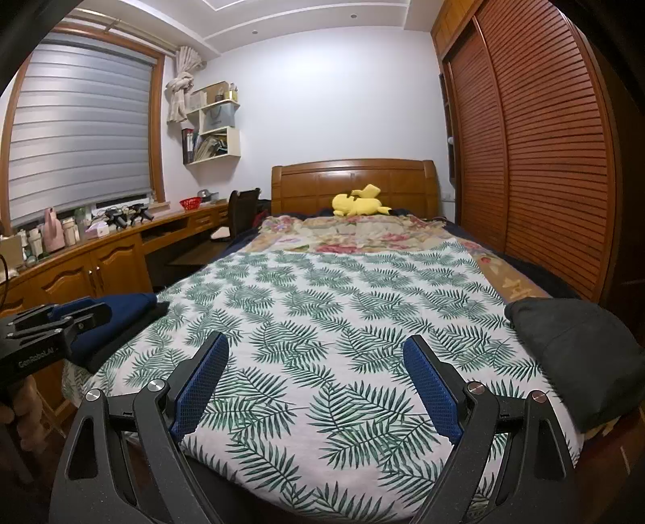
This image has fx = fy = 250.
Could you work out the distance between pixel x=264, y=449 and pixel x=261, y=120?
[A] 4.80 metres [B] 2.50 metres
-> [B] 2.50 metres
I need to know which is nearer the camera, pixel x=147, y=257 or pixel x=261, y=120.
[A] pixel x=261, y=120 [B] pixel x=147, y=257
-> [B] pixel x=147, y=257
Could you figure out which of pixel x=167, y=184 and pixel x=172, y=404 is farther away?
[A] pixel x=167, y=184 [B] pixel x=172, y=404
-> [A] pixel x=167, y=184
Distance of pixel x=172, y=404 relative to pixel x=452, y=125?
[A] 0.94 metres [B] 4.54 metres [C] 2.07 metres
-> [C] 2.07 metres
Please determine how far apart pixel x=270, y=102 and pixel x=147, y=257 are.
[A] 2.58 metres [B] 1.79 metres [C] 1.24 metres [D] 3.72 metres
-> [B] 1.79 metres
